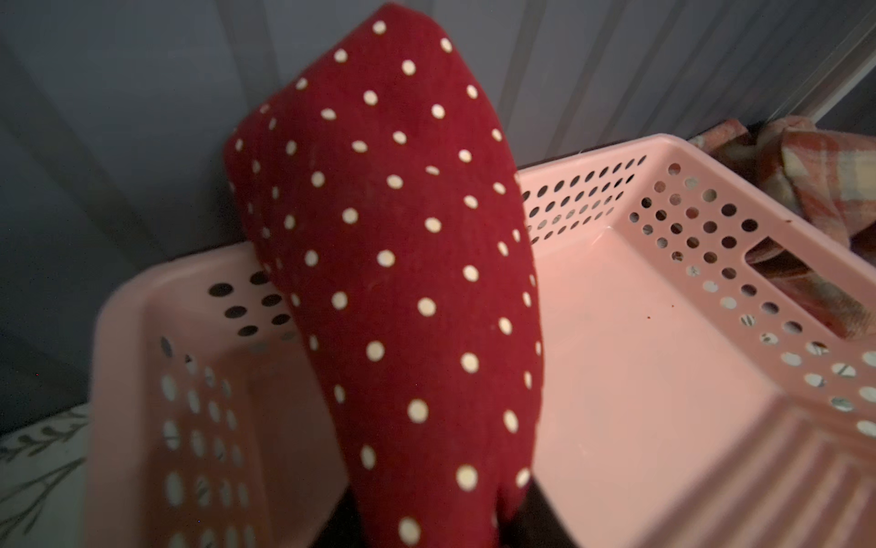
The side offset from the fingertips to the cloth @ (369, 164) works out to 0.7 in left.
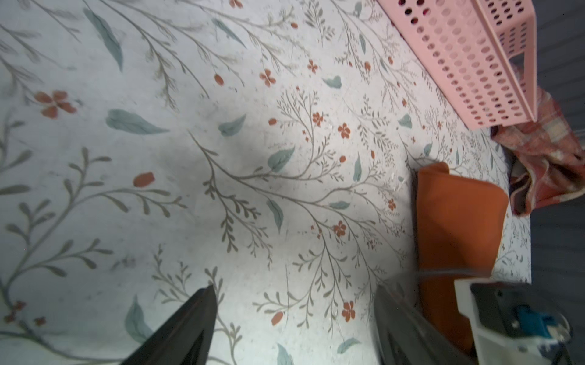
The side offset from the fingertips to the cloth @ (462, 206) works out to 7.7 in right.
